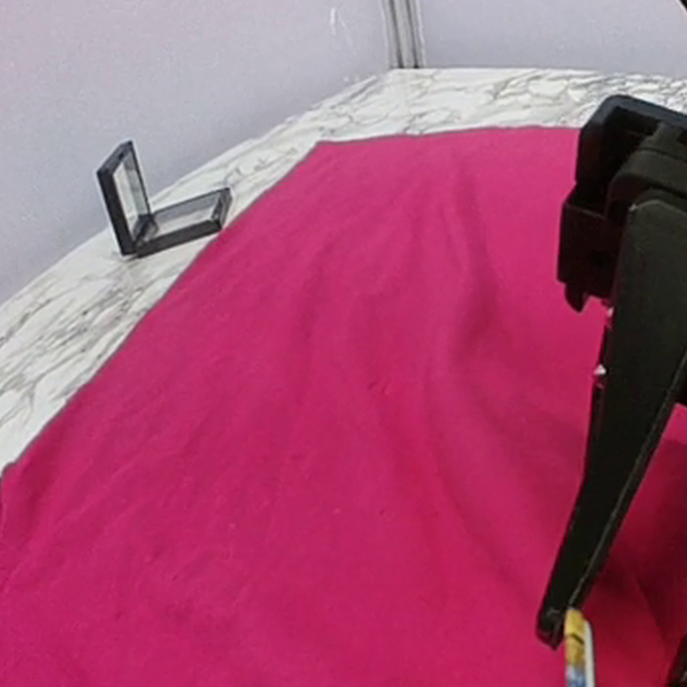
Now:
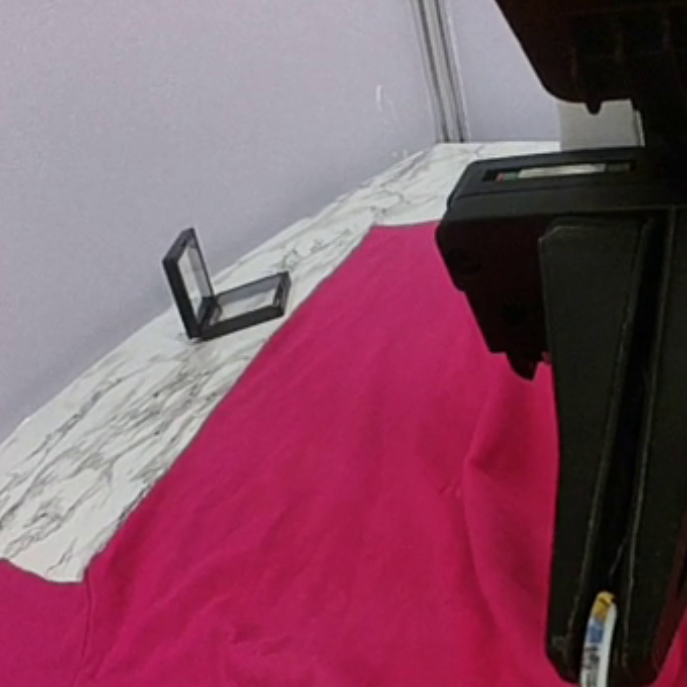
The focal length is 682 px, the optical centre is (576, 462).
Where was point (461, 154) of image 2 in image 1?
[415, 79]
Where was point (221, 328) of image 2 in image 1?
[156, 244]
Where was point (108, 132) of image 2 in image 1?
[50, 40]
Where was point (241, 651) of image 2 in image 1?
[152, 567]
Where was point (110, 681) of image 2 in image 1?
[12, 604]
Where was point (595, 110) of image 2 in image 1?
moved
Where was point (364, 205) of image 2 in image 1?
[312, 125]
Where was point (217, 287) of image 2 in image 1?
[155, 205]
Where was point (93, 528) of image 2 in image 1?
[9, 444]
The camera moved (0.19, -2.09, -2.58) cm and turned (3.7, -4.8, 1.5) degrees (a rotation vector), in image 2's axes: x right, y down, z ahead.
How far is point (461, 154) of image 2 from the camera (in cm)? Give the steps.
Same point in image 1: (415, 79)
Lens distortion: too large to triangulate
Depth ~ 74.5 cm
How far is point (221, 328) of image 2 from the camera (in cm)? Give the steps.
Same point in image 1: (156, 244)
Lens distortion: too large to triangulate
Depth ~ 47.1 cm
